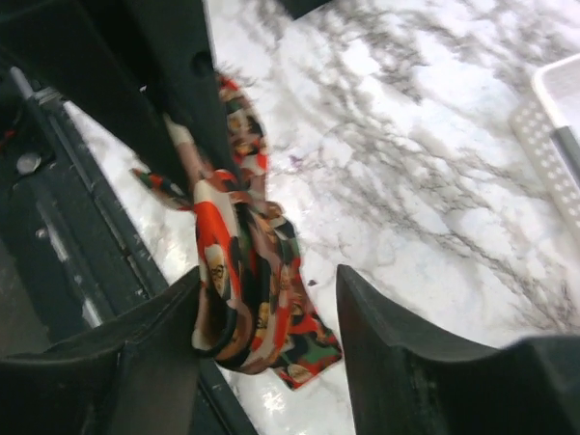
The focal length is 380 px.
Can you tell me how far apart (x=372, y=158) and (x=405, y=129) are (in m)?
0.056

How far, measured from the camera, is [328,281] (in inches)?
16.88

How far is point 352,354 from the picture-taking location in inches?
4.57

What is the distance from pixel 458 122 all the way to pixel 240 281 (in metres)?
0.430

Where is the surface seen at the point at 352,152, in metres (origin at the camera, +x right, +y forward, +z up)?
(0.076, 0.464, 0.079)

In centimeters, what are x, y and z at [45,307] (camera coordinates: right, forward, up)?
(-29.6, 45.3, -10.9)

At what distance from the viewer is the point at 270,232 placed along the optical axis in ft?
0.482

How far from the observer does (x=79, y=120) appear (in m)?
0.517

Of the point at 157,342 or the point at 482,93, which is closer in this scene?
the point at 157,342

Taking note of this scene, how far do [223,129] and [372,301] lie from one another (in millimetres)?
82

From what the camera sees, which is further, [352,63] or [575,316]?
[352,63]

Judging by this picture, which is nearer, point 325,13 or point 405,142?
point 405,142

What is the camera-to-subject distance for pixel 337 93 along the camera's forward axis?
1.593 feet

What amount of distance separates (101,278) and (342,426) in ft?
1.068

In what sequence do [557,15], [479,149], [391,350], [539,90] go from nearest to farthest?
[391,350]
[539,90]
[479,149]
[557,15]

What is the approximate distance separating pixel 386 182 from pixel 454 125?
0.110 m

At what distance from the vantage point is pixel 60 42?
0.096 m

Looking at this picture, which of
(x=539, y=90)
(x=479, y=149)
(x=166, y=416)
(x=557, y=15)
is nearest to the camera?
(x=166, y=416)

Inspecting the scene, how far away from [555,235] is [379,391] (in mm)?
431

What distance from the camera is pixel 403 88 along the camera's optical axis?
0.478 metres

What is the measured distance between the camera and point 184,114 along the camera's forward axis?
0.427 feet

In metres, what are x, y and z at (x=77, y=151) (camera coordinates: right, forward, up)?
(-0.285, 0.504, 0.088)

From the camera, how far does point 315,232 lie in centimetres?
44.4
